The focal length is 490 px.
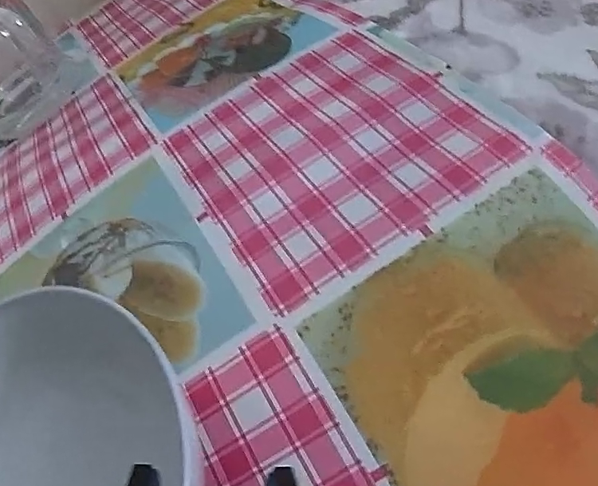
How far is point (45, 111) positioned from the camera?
1.012 ft

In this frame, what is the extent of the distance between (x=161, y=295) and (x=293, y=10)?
0.202 metres

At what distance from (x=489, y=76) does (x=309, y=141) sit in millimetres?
94

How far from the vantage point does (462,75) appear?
0.709 ft

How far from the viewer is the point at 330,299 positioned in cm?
16.6

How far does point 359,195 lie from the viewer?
19.0 centimetres

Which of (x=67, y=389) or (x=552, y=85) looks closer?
(x=67, y=389)

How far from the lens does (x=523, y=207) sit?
6.62 inches

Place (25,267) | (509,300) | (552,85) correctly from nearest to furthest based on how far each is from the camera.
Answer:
1. (509,300)
2. (552,85)
3. (25,267)

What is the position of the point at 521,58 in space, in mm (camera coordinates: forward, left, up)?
(216, -112, 96)

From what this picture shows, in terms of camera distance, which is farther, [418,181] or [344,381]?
[418,181]

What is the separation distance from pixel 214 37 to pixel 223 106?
0.080m

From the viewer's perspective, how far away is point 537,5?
242 millimetres

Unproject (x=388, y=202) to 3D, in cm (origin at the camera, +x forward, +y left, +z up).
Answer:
(18.4, -3.4, 1.6)

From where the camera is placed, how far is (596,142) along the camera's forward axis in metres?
0.178

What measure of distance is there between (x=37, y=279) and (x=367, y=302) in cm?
15.8

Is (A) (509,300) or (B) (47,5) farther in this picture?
(B) (47,5)

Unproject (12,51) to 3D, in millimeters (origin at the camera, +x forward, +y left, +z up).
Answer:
(256, 169, 132)

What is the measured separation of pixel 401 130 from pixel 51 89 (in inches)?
9.55

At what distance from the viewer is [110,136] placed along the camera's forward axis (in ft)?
0.838

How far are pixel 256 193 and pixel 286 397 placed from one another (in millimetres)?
88

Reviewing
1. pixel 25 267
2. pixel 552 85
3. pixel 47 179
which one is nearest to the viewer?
pixel 552 85

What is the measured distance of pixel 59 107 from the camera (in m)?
0.311
